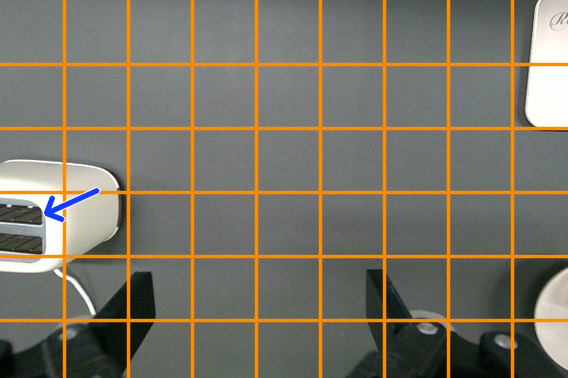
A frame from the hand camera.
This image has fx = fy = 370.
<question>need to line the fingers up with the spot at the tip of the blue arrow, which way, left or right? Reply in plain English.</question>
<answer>Left for the spot at the tip of the blue arrow.</answer>
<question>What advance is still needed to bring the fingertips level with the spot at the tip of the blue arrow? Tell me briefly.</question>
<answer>Estimated 0.311 metres.</answer>
